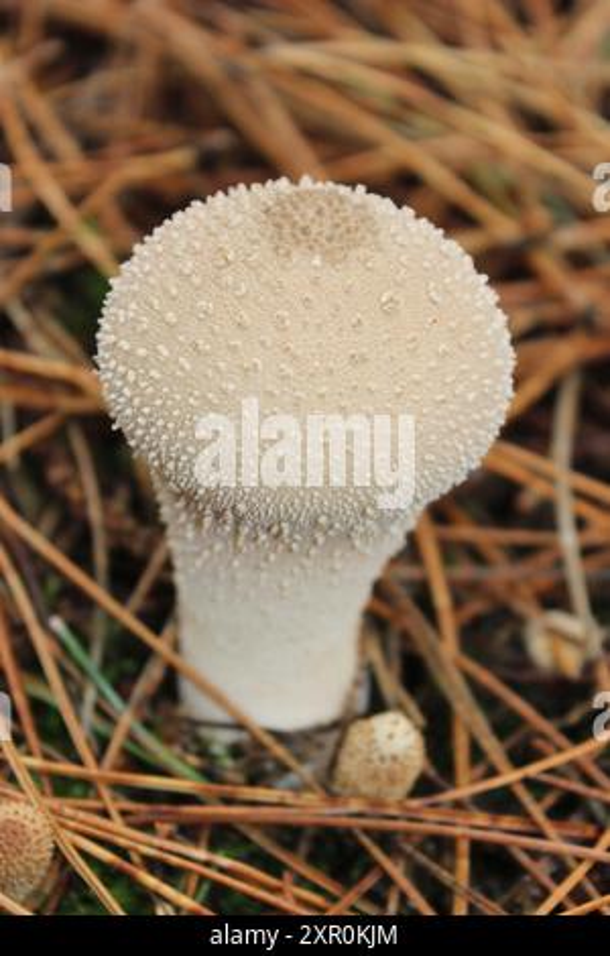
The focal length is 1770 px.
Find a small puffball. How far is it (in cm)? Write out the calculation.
Pixel: (379, 757)
Edges: (336, 792), (415, 727)
Span in pixels = √((415 - 336)² + (792 - 727)²) = 102 px
Real span ≈ 1.2 cm
Depth = focal length × real span / span in pixels = 1770 × 1.2 / 102 = 20.8 cm
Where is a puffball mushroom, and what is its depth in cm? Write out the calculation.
Pixel: (297, 356)
Edges: (261, 723), (322, 186)
Span in pixels = √((322 - 261)² + (723 - 186)²) = 540 px
Real span ≈ 5.5 cm
Depth = focal length × real span / span in pixels = 1770 × 5.5 / 540 = 18.0 cm
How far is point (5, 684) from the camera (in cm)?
21.5
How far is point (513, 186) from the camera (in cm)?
27.3
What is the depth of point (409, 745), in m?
0.205
